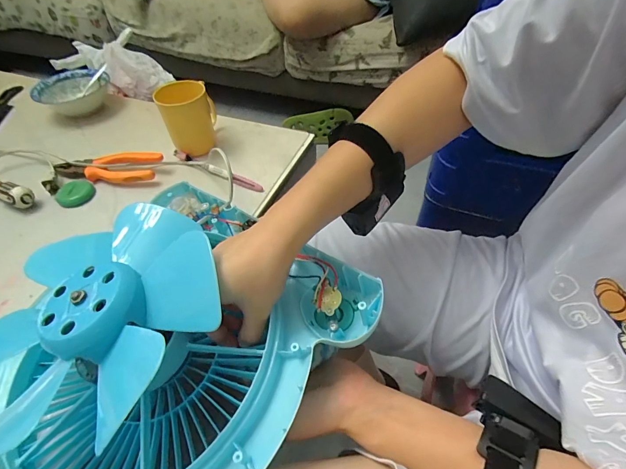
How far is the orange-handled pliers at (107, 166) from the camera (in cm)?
58.4
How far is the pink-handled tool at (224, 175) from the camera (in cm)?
57.4
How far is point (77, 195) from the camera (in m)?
0.555
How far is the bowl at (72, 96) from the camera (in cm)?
74.6
